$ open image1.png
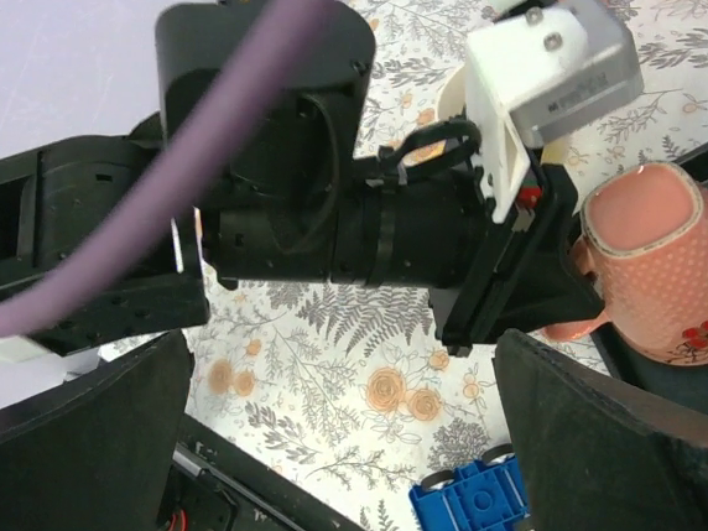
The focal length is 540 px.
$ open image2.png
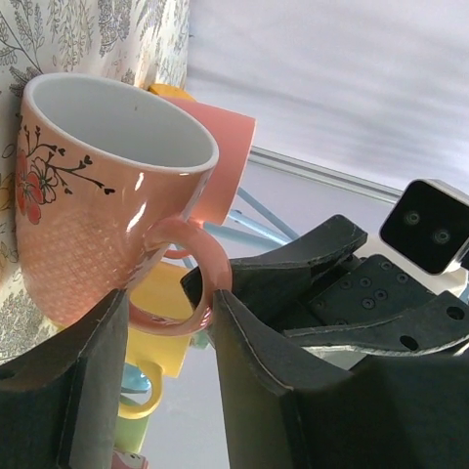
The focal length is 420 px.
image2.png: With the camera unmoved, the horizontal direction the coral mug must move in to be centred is right.
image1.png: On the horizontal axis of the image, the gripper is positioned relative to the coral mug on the left.
